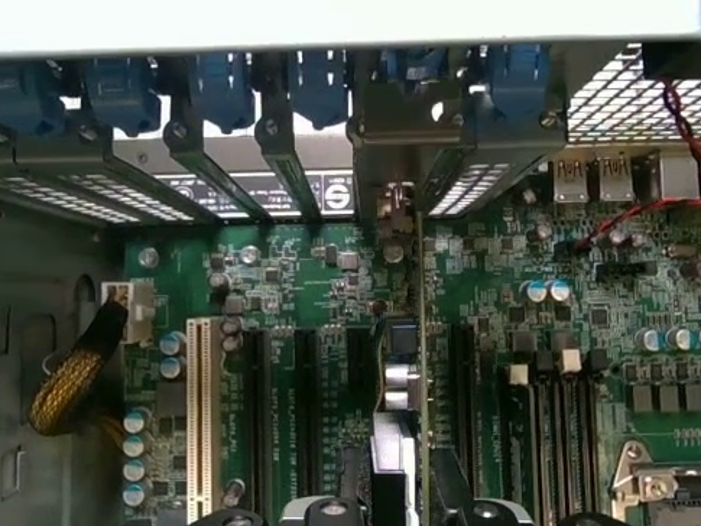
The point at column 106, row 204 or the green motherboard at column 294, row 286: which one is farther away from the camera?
Comparing the point at column 106, row 204 with the green motherboard at column 294, row 286, the object at greater depth is the green motherboard at column 294, row 286.

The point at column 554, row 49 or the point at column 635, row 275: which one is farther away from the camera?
Comparing the point at column 554, row 49 with the point at column 635, row 275, the object at greater depth is the point at column 635, row 275.

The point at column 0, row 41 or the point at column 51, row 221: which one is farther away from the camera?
Comparing the point at column 0, row 41 with the point at column 51, row 221, the object at greater depth is the point at column 51, row 221.

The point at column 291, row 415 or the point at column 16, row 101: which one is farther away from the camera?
Comparing the point at column 291, row 415 with the point at column 16, row 101, the object at greater depth is the point at column 291, row 415.

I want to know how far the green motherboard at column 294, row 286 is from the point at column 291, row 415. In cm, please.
The direct distance between the green motherboard at column 294, row 286 and the point at column 291, row 415 works out to 5.1 centimetres.

